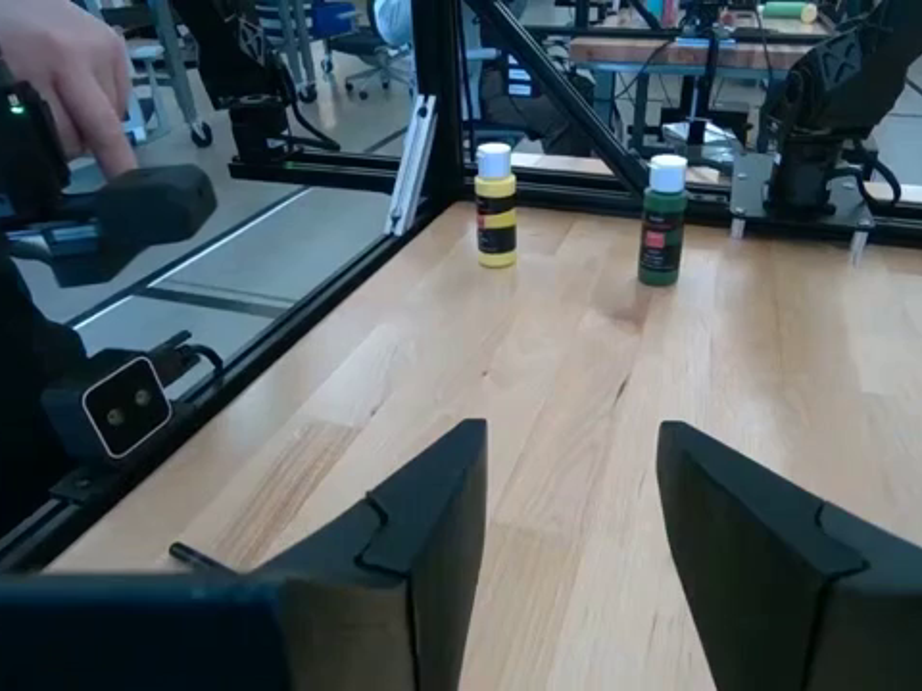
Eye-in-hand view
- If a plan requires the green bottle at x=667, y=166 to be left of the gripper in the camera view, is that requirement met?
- No.
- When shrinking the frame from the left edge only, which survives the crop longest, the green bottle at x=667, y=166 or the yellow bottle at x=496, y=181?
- The green bottle.
